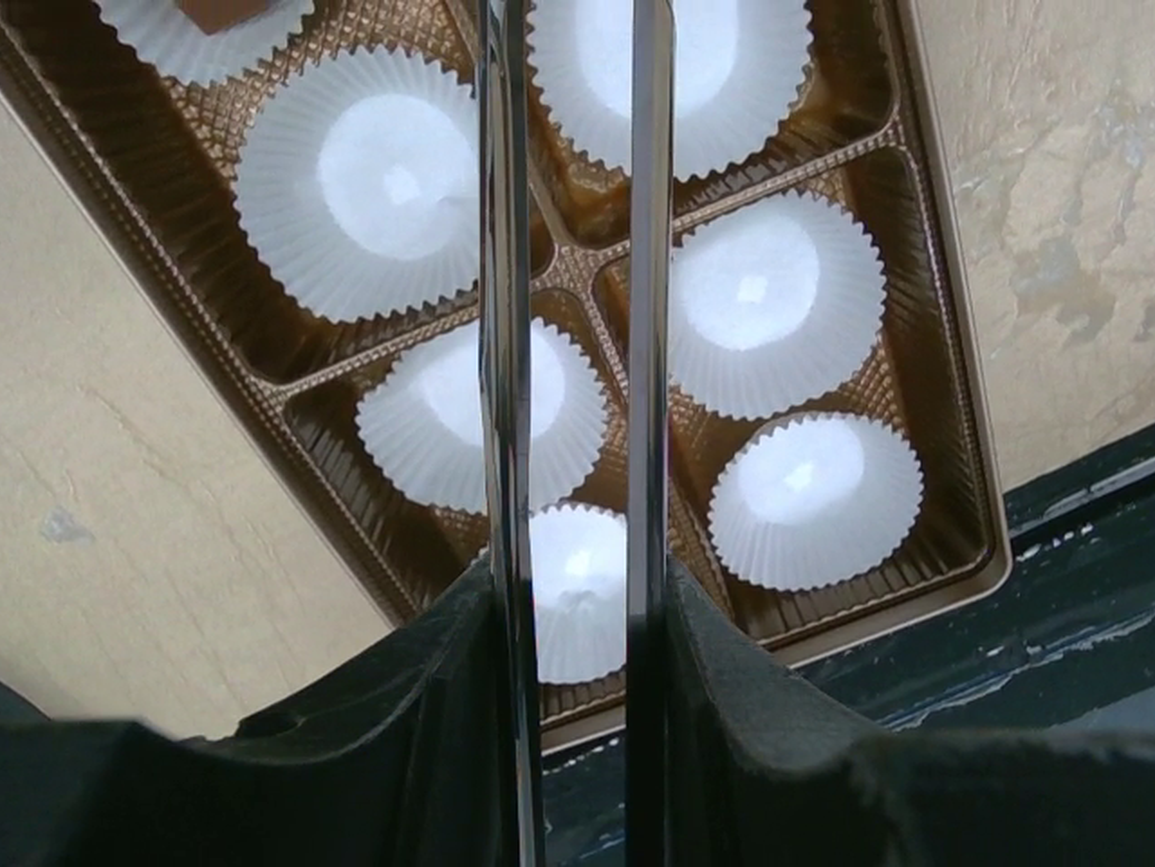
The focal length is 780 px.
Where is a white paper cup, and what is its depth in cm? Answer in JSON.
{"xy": [358, 161], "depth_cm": 22.4}
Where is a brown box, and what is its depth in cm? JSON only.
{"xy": [139, 136], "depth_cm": 19.8}
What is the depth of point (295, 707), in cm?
7.5
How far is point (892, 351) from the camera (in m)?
0.261
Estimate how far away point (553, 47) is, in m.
0.202
